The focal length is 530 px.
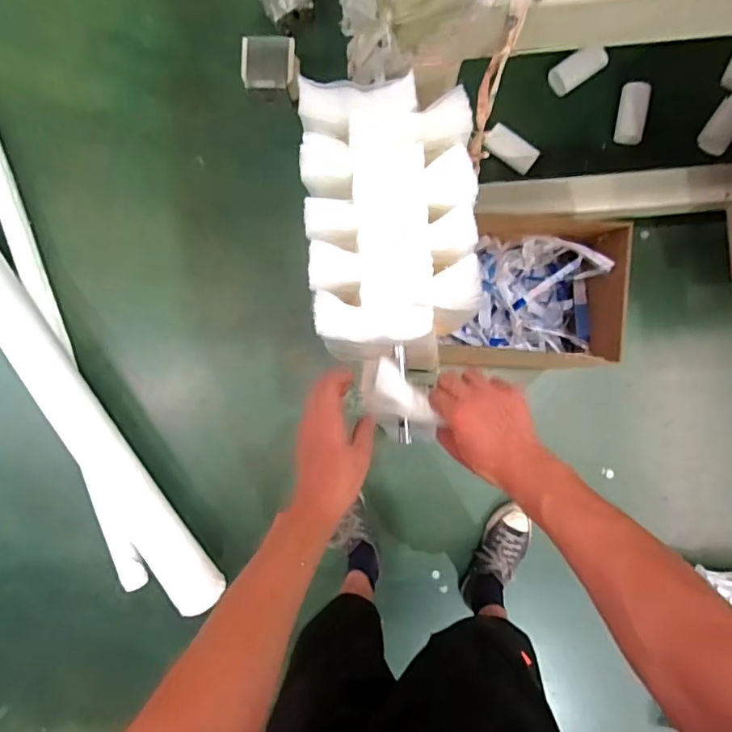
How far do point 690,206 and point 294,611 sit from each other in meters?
1.259

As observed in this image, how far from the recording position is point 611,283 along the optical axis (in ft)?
3.303

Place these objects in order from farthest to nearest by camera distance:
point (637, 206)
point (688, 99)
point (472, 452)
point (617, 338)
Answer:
point (688, 99), point (637, 206), point (617, 338), point (472, 452)

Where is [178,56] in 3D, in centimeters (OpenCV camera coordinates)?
(-46.8, -77.3, 132.5)

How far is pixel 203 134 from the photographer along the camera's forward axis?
1362mm

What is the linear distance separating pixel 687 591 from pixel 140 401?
1257 mm

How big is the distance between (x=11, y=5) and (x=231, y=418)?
118.8cm

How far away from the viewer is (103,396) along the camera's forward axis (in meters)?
1.315

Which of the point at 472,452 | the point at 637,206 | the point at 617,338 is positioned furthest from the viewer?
the point at 637,206

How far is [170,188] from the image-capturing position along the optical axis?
1.362m

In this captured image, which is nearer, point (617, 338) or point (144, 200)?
point (617, 338)

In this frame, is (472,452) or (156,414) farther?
(156,414)

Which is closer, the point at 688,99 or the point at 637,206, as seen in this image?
the point at 637,206

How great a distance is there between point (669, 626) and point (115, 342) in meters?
1.310

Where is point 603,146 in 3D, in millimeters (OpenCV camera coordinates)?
(626, -577, 1392)

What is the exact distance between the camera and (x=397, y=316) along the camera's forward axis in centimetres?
55.2

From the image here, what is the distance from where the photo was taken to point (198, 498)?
1.330 meters

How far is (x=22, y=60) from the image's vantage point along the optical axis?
133.9cm

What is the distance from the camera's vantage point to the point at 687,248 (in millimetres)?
1445

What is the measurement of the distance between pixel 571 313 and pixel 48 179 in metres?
1.315

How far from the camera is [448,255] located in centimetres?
54.9

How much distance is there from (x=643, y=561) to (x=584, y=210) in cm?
94.2

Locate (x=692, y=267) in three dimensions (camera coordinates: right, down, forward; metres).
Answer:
(0.889, -0.267, 1.440)
